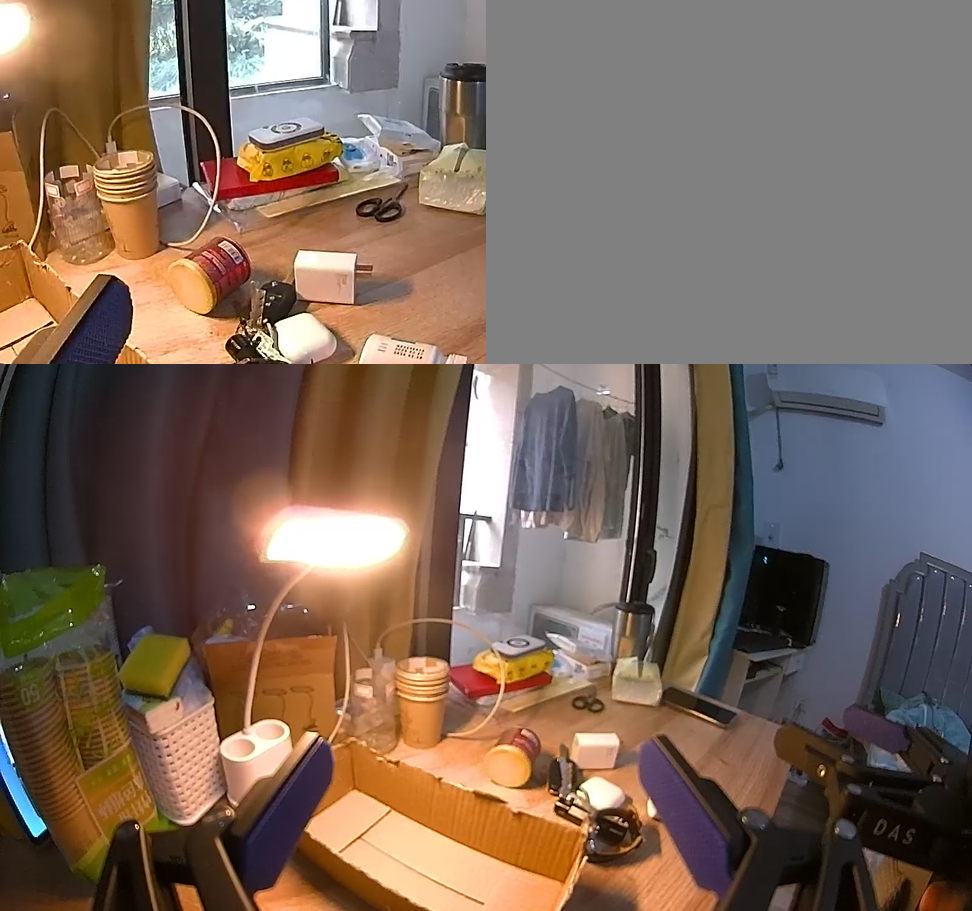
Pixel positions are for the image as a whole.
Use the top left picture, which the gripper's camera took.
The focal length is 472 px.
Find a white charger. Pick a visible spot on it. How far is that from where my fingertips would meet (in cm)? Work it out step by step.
Where the fingertips would meet: pixel (313, 273), depth ≈ 12.9 cm
White charger: pixel (329, 276), depth ≈ 41.9 cm
Forward = object depth - fingertip depth = 41.9 - 12.9 = 29.0 cm
Right of the fingertips ≈ 1.8 cm
Down from the fingertips ≈ 8.6 cm
Straight-line distance = √(forward² + right² + down²) = √(29.0² + 1.8² + 8.6²) = 30.3 cm
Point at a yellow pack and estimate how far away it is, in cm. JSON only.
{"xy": [287, 164], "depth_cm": 63.0}
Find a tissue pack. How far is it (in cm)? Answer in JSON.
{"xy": [459, 179], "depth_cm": 57.5}
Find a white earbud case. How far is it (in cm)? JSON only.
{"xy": [306, 337], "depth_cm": 35.9}
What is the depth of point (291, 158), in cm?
63.1
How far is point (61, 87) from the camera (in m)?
0.574
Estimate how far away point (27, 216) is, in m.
0.473
